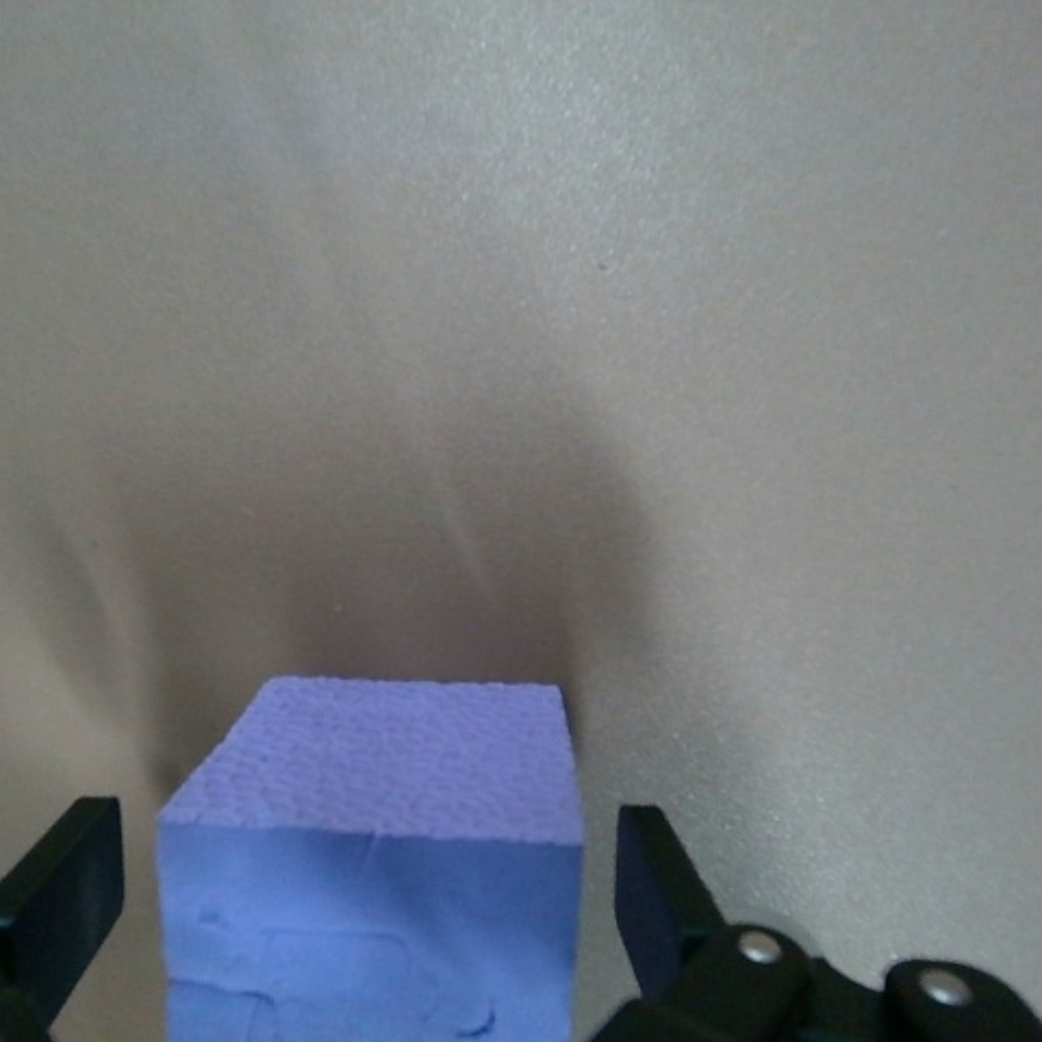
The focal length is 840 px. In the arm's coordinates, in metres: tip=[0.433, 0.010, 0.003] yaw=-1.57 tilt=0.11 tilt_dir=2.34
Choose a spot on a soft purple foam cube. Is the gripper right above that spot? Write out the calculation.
Soft purple foam cube: at (370, 852)
Going straight down, the gripper lands at: (370, 848)
Offset right in the image ≈ 0.007 m
Offset up in the image ≈ 0.026 m
Image right, in the arm's axes = (cos(yaw), sin(yaw)) = (cos(-1.57), sin(-1.57)) = (0.001, -1.000)
Image up, in the arm's axes = (-sin(yaw), cos(yaw)) = (1.000, 0.001)
Move = offset right · image right + offset up · image up = 0.007 · (0.001, -1.000) + 0.026 · (1.000, 0.001) = (0.026, -0.007) m
Goal = tip + move = (0.433, 0.010) + (0.026, -0.007) = (0.459, 0.003) m
Distance to move = √(0.026² + (-0.007)²) = 0.027 m
Lined up (within 0.02 m)? 0.027 ≥ 0.02, so no
